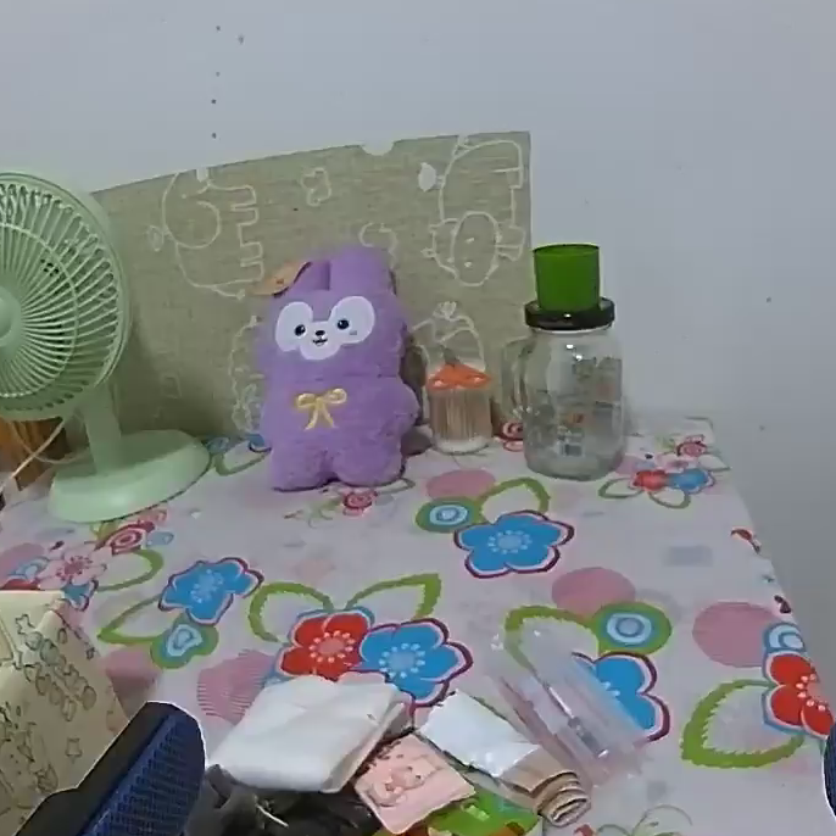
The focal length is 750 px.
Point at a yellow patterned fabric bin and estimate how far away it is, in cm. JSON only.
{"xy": [40, 715], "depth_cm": 28.8}
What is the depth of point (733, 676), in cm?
39.4
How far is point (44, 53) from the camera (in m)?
0.574
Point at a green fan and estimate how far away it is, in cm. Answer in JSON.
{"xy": [20, 308], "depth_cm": 47.8}
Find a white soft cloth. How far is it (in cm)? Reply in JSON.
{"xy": [305, 731], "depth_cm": 32.4}
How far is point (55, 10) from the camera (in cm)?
55.2
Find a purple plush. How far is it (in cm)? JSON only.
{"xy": [338, 407], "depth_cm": 61.1}
